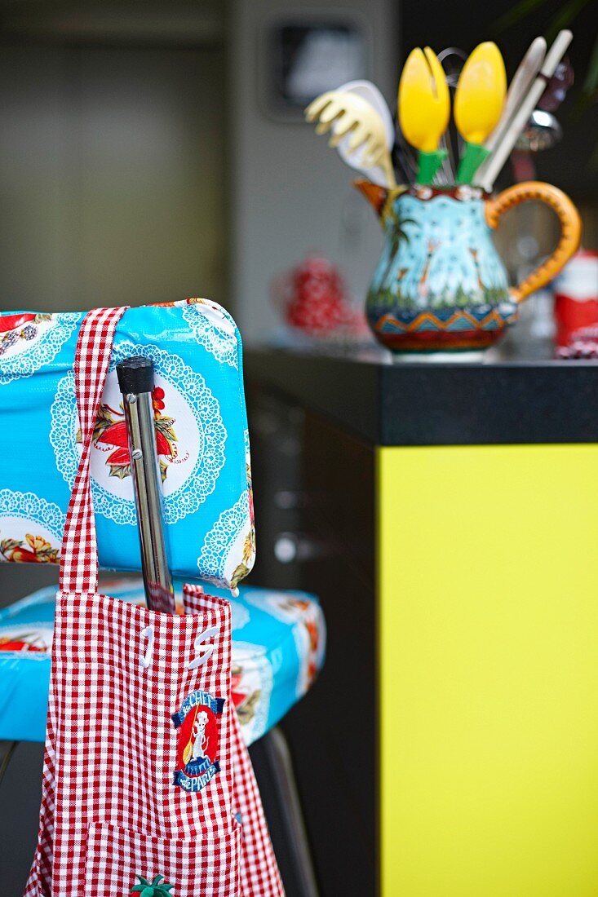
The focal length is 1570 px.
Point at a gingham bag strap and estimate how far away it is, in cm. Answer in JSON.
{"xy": [81, 494], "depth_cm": 134.5}
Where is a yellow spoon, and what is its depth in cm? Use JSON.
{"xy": [479, 105], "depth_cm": 165.4}
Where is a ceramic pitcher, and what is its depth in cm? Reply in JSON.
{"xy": [453, 265], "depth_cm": 167.3}
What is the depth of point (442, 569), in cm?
160.9
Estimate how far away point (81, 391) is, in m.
1.337
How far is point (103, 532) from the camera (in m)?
1.388
